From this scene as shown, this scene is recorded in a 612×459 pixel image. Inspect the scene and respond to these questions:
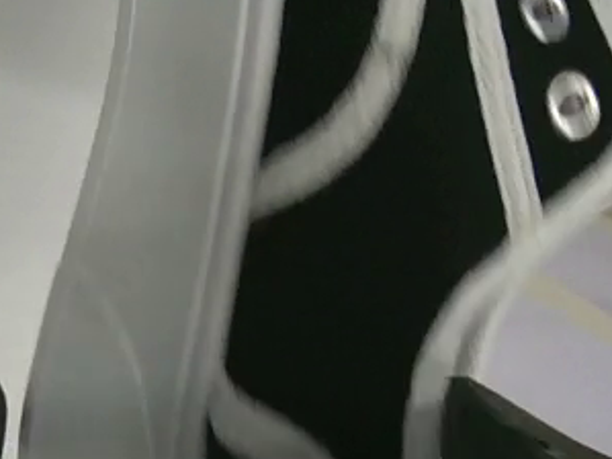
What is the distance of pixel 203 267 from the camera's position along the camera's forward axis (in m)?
0.127

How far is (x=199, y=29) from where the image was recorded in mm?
128

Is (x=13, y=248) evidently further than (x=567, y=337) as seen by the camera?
No

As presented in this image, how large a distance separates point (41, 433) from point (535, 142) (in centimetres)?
10.1

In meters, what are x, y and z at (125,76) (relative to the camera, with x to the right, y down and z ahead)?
(-0.031, -0.026, 0.135)

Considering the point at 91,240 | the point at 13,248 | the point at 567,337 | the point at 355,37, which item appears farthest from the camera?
the point at 567,337

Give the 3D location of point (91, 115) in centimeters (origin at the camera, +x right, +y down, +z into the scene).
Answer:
(-9.0, -4.7, 33.3)

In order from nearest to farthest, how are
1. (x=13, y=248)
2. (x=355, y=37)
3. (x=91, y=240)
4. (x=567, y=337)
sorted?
(x=355, y=37), (x=91, y=240), (x=13, y=248), (x=567, y=337)

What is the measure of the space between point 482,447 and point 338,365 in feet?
0.083

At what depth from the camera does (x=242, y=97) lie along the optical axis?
0.404ft

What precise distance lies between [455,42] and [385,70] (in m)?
0.011

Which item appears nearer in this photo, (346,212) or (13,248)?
(346,212)

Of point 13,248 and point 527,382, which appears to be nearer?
point 13,248

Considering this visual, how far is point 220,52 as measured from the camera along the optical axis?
0.414 ft

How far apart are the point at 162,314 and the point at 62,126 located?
214mm

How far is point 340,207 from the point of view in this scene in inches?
4.87

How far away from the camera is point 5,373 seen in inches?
14.26

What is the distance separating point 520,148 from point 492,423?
42mm

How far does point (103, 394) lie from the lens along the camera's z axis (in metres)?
0.141

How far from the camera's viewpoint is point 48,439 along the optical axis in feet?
0.475

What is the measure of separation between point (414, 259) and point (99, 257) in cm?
5.6

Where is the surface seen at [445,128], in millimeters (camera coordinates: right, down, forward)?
(20, -15, 122)

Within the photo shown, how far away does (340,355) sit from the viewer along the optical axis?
0.126 m
